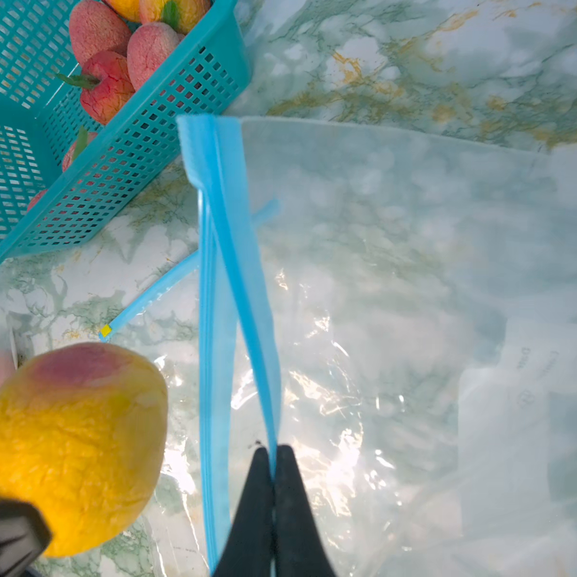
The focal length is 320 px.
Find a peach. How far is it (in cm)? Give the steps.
Location: (99, 32)
Edge pixels: (70, 36), (123, 21)
Apparent size = √((123 − 70)² + (36 − 21)²) = 55 px
Physical size ≈ 5.6 cm
Depth = focal length × physical size ÷ apparent size = 320 × 5.6 ÷ 55 = 32.6 cm
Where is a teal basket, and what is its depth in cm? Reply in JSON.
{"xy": [3, 117], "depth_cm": 41.6}
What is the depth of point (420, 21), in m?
0.261
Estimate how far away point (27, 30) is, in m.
0.375
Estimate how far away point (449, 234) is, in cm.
24.5
